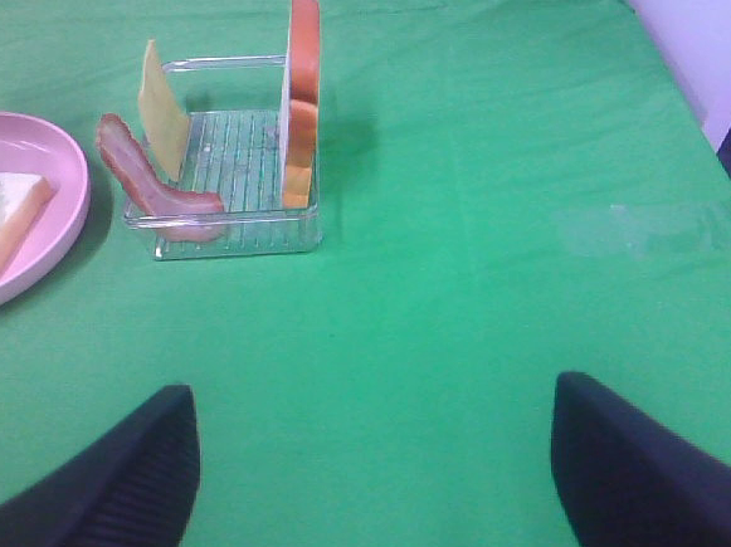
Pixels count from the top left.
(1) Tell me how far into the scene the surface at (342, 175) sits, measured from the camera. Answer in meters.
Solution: 0.517 m
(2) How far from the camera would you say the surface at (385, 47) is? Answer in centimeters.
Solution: 63.3 cm
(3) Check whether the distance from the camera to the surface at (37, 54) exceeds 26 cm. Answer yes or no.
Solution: yes
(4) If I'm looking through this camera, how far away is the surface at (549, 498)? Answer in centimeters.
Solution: 35.2 cm
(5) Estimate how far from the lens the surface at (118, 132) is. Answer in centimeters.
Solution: 43.1 cm
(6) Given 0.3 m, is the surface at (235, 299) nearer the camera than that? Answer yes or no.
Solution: no
